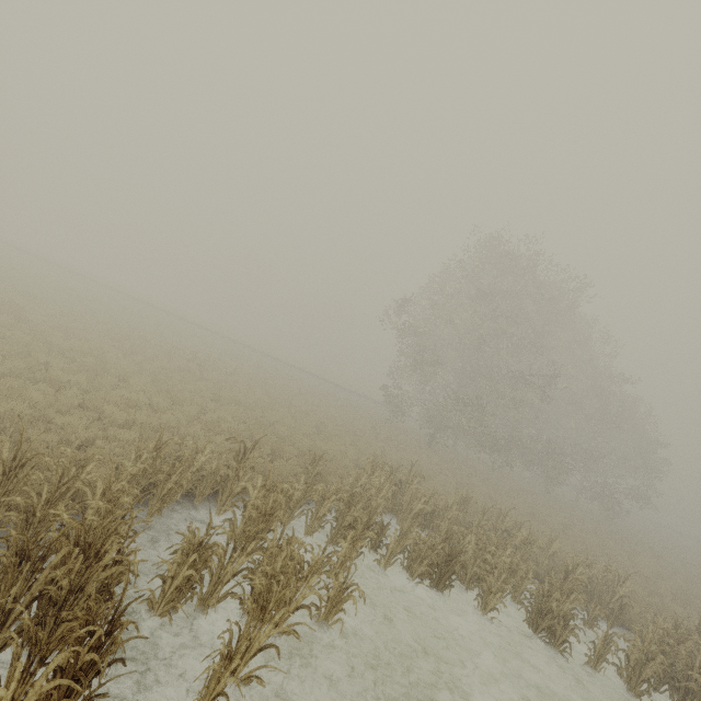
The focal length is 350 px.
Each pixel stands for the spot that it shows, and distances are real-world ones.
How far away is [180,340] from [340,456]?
1865 centimetres

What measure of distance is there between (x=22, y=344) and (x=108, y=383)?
273 centimetres

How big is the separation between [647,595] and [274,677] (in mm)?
19229

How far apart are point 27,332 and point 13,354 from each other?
3349 mm

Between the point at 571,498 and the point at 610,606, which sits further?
the point at 571,498

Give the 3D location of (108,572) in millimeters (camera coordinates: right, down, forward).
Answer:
(-2923, 2685, 4242)

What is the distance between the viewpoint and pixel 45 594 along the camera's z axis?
404 cm

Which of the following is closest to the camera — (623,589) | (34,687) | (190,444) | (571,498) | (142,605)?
(34,687)

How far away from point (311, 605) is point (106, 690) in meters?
3.36

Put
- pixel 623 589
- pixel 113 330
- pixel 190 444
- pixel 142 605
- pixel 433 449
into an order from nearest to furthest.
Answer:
pixel 142 605
pixel 190 444
pixel 623 589
pixel 113 330
pixel 433 449

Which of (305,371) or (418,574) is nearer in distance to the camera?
(418,574)

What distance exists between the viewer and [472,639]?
8.80 meters

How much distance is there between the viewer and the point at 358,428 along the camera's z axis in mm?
22469

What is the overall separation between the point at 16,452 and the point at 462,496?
534 inches

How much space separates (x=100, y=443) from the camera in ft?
27.8

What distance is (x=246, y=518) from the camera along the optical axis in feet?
23.7

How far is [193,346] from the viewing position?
2698 centimetres

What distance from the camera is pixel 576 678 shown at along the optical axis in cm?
892

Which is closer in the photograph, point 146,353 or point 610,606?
point 610,606

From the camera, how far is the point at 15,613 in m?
3.96

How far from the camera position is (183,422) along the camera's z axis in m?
12.0

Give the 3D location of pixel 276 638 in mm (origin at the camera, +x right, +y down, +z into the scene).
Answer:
(-1248, 4855, 5918)
